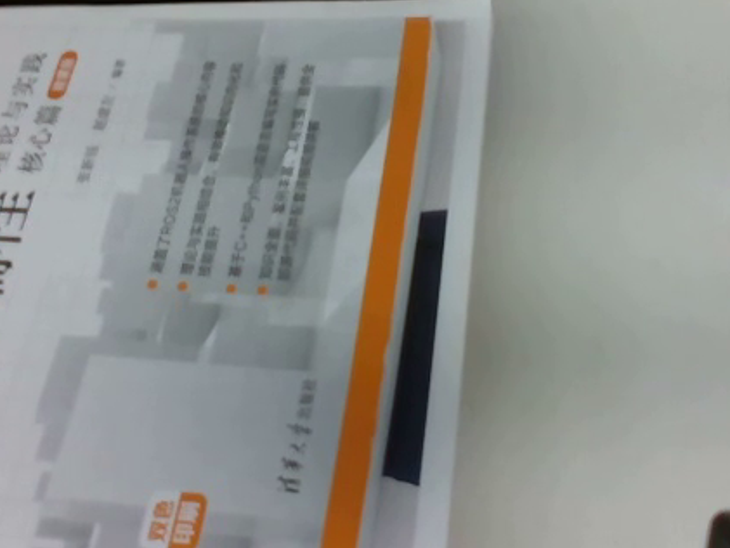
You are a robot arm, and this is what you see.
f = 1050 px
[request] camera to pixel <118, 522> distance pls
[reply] Around 9.5 in.
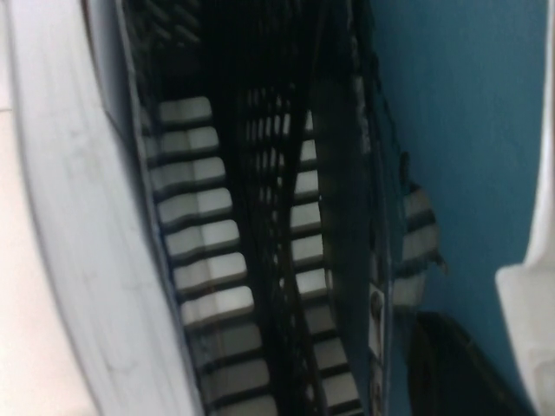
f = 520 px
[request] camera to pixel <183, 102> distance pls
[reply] Around 14.8 in.
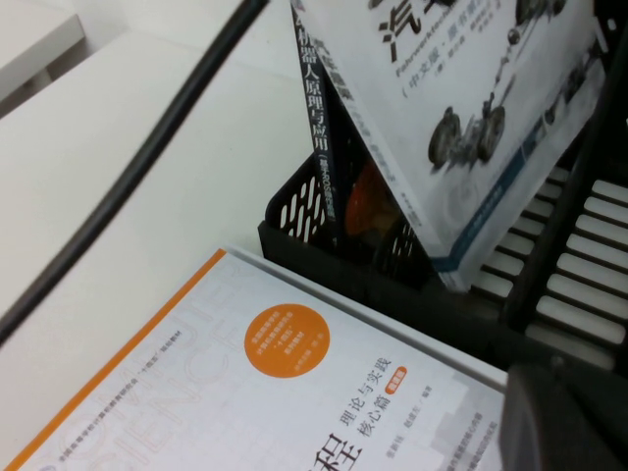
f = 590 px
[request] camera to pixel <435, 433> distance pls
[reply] Around 12.0 in.
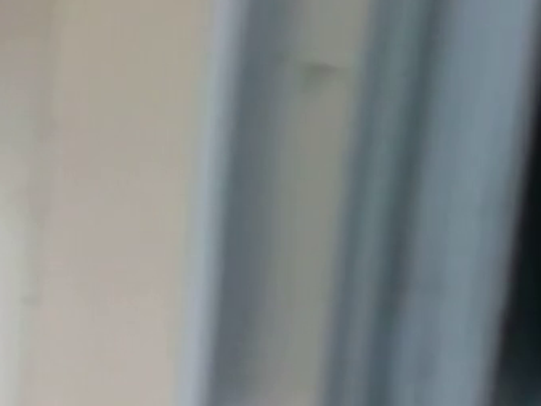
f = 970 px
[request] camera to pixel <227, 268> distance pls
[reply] Around 5.9 in.
